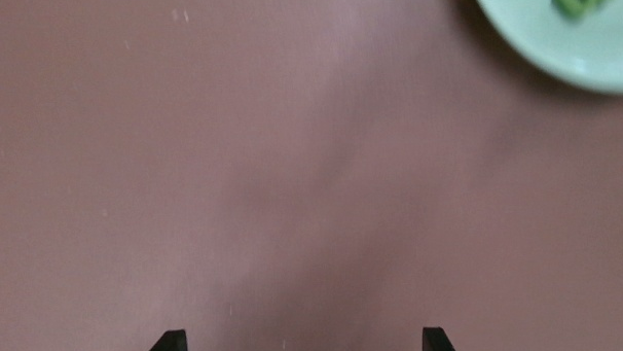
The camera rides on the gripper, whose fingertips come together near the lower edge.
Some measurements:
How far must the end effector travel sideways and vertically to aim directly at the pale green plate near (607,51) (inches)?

right: 6.7 inches, then up: 5.2 inches

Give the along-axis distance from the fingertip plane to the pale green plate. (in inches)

3.0 inches

